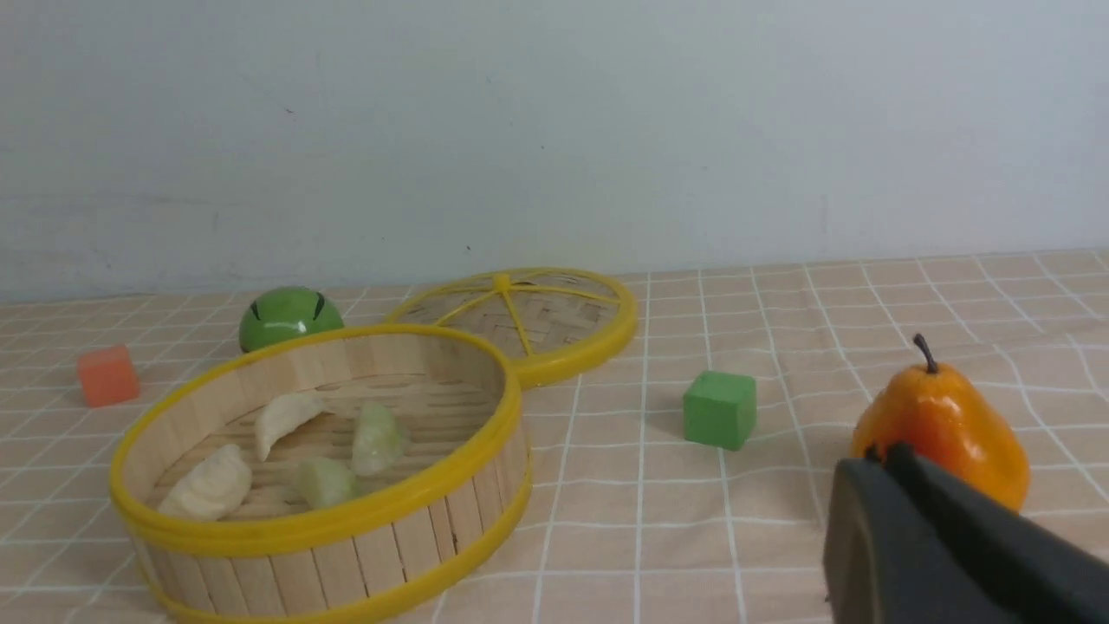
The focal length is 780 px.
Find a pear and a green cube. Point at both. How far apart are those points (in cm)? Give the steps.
Pear: at (941, 419), depth ≈ 35.8 cm
Green cube: at (719, 409), depth ≈ 47.4 cm
Difference across the image ≈ 7.8 cm
Depth difference = 47.4 - 35.8 = 11.6 cm
Total distance = √(difference across the image² + depth difference²) = √(7.8² + 11.6²) = 14.0 cm
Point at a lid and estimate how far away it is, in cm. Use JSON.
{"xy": [520, 321], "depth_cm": 62.6}
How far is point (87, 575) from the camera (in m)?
0.436
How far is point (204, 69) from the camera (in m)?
0.753
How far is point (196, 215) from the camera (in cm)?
82.6
